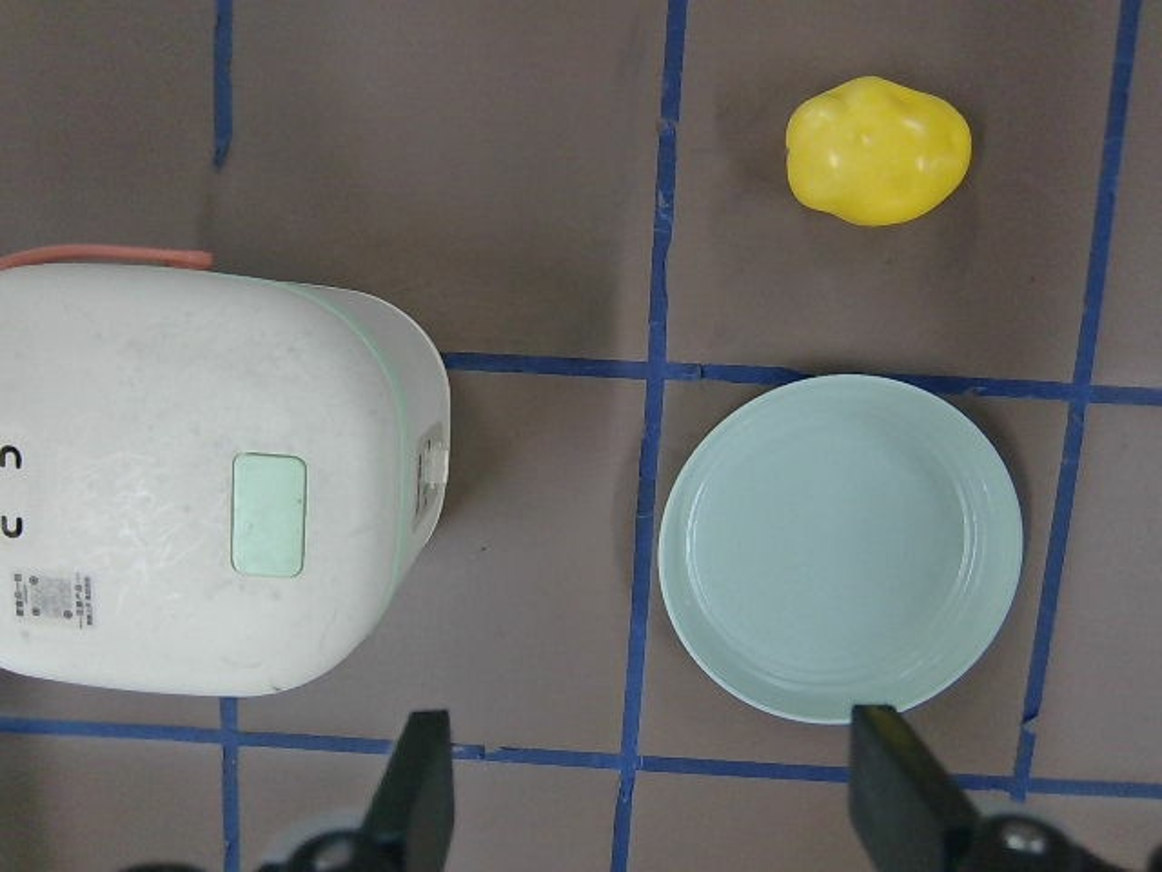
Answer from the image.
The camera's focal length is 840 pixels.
the green button near (267,480) end-to-end length ... 4.4 centimetres
the green button near (267,480) est. width ... 2.5 centimetres
the green button near (267,480) observed depth ... 30.0 centimetres
